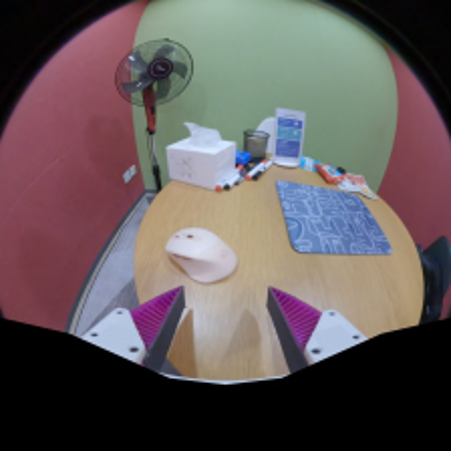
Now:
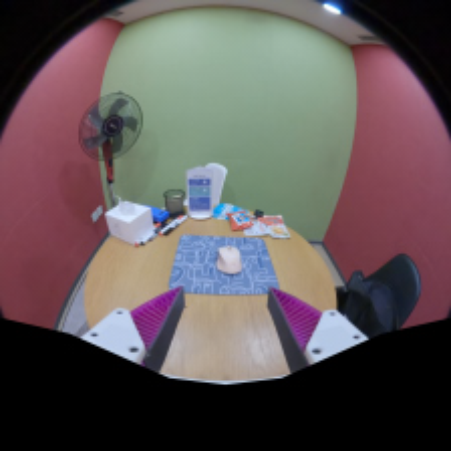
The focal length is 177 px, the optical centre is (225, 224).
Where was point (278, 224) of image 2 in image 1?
[363, 184]
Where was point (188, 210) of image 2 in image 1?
[272, 155]
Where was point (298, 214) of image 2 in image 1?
hidden
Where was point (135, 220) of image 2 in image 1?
[220, 153]
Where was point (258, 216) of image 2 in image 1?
[343, 173]
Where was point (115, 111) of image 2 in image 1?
[162, 56]
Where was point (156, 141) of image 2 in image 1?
[203, 94]
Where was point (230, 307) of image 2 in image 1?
[365, 269]
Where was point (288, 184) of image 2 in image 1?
[342, 151]
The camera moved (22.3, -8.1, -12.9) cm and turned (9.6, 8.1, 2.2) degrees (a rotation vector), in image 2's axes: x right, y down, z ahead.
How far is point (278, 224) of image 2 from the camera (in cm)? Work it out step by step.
In image 1: (363, 184)
Lens distortion: too large to triangulate
Estimated depth ≈ 73.3 cm
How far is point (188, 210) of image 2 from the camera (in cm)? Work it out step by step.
In image 1: (272, 155)
Lens distortion: too large to triangulate
Estimated depth ≈ 74.2 cm
